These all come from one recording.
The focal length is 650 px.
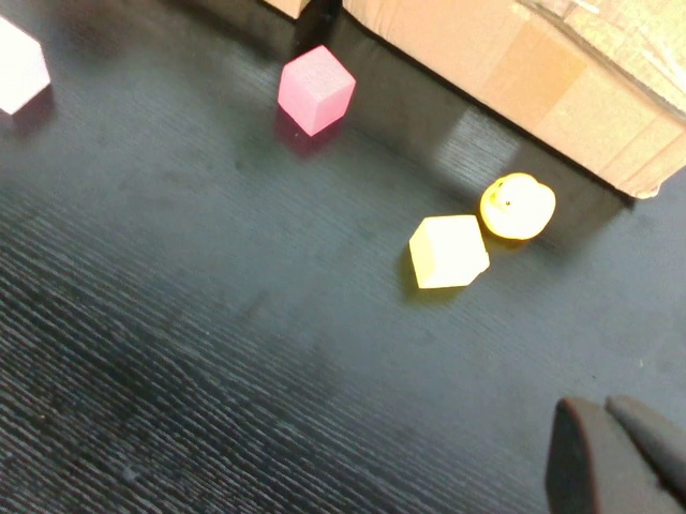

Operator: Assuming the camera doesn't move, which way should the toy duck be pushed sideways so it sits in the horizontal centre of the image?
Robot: Left.
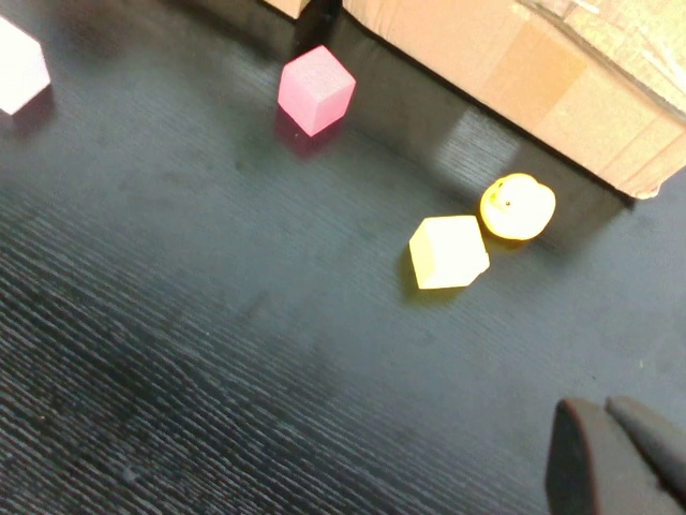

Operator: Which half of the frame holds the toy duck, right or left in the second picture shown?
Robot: Right.
